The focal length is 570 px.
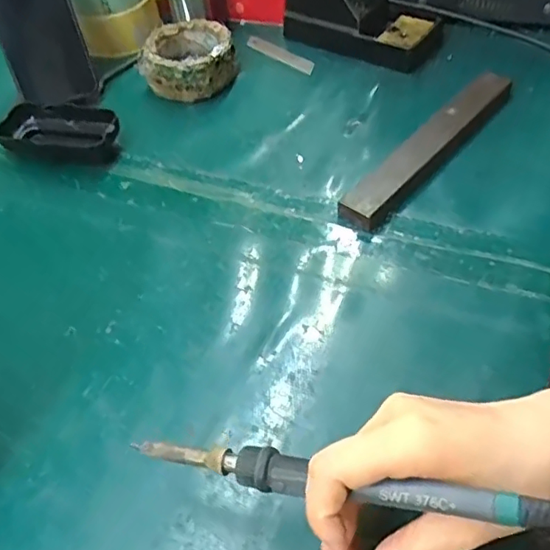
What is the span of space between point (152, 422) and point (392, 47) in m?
0.404

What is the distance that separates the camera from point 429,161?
45.5 cm

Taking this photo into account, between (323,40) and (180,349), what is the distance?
14.37 inches

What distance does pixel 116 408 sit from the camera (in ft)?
1.159

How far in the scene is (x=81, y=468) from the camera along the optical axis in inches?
13.04

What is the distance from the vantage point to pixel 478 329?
0.360 meters

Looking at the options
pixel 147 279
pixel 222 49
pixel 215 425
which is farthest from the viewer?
pixel 222 49

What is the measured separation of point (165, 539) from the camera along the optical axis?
0.302 metres

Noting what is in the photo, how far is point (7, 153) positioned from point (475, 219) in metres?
0.406

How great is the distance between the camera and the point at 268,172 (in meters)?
0.473

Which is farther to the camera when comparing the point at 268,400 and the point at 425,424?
the point at 268,400

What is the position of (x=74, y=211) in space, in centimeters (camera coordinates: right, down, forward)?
(-16.4, -5.2, 46.5)

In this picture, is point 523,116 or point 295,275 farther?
point 523,116

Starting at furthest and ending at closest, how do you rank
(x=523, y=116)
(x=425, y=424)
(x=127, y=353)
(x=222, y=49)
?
(x=222, y=49)
(x=523, y=116)
(x=127, y=353)
(x=425, y=424)

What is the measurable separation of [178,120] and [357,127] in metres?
0.168

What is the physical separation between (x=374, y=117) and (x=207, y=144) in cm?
15.1

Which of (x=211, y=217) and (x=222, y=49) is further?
(x=222, y=49)

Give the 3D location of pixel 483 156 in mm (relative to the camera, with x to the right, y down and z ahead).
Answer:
(168, -95, 460)

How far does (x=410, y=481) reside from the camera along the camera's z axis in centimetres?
23.3

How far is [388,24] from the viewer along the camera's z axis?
0.571 m

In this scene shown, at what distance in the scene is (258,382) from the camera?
356 mm

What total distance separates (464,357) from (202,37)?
1.365ft

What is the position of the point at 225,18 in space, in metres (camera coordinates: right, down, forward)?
(-0.054, -0.280, 0.620)
